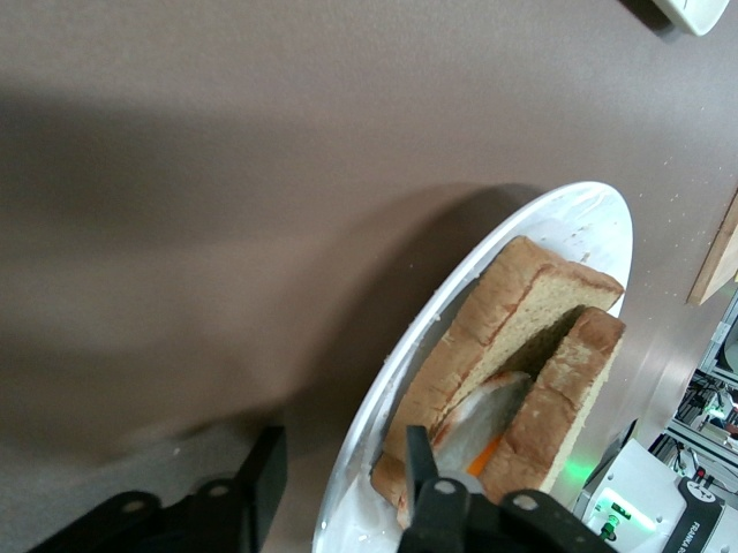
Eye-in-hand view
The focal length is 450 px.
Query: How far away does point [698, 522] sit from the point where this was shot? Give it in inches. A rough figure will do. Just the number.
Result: 24
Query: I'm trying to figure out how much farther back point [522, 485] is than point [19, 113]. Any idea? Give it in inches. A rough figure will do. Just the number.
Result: 3
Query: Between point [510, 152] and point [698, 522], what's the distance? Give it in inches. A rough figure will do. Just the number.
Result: 28
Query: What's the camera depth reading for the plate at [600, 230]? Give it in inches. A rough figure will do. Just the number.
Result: 8
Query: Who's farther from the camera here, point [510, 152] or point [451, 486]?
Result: point [510, 152]
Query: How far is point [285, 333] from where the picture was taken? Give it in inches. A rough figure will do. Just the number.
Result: 5
